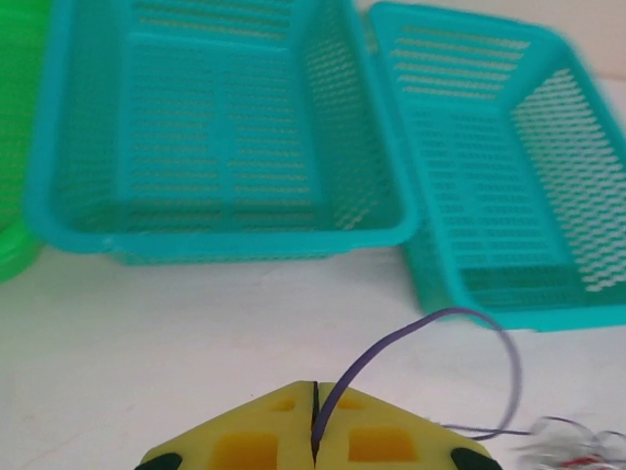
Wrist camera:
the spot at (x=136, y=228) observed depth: 36.6 centimetres
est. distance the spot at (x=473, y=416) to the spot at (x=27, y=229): 36.4 centimetres
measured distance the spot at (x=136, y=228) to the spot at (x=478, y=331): 32.7 centimetres
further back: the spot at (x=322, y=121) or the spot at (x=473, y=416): the spot at (x=322, y=121)
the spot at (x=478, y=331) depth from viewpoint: 40.8 centimetres
